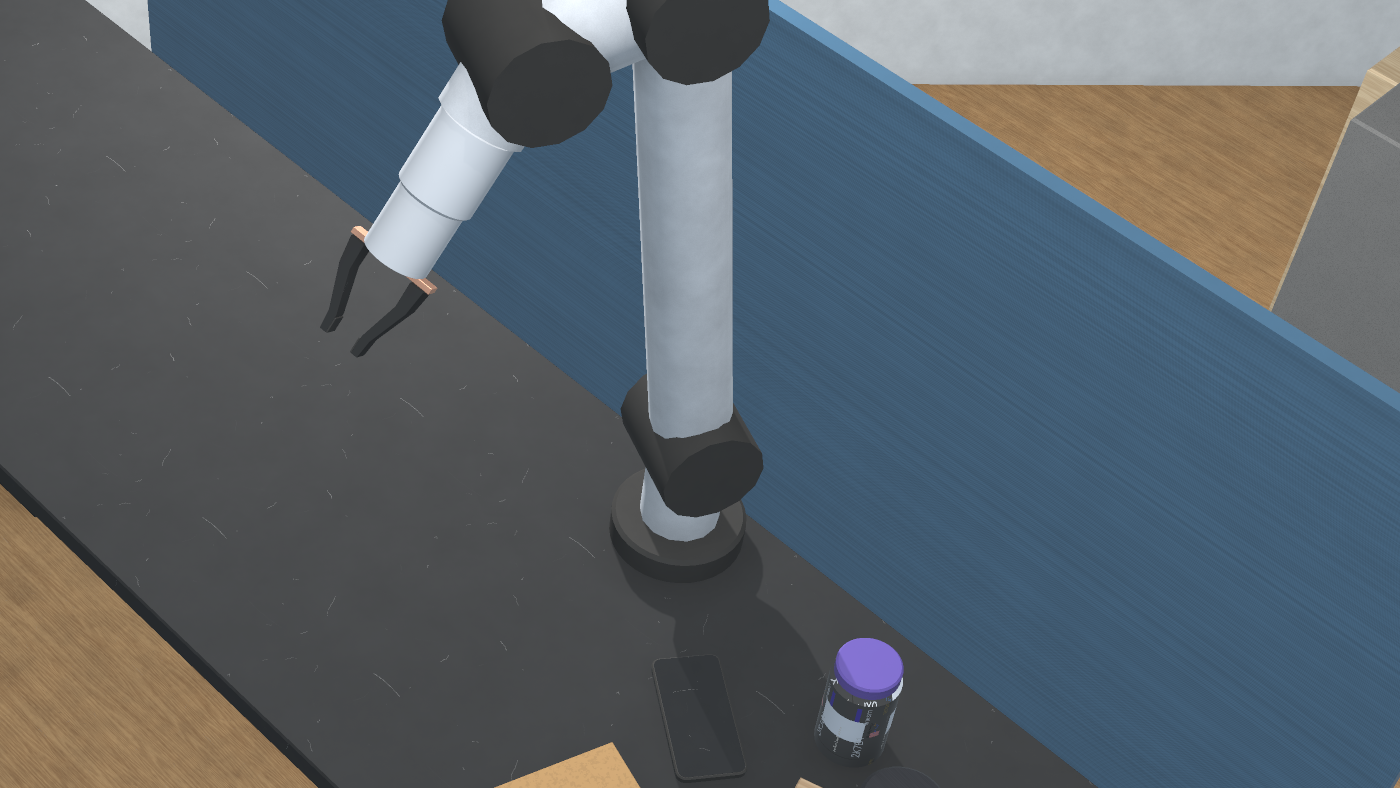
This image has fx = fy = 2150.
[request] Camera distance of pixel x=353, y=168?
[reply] ~284 cm
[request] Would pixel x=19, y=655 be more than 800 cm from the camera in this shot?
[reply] no
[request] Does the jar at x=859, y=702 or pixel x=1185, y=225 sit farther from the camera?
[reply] pixel x=1185, y=225
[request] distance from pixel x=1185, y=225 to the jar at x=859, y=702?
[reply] ~244 cm
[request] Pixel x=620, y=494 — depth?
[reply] ~221 cm
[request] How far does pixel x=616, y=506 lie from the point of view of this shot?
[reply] ~220 cm
